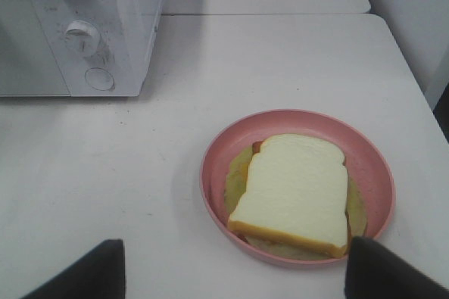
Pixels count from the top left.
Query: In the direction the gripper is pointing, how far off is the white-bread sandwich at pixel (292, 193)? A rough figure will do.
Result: Roughly 24 cm ahead of the tips.
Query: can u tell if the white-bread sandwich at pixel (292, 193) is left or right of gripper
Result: That's right.
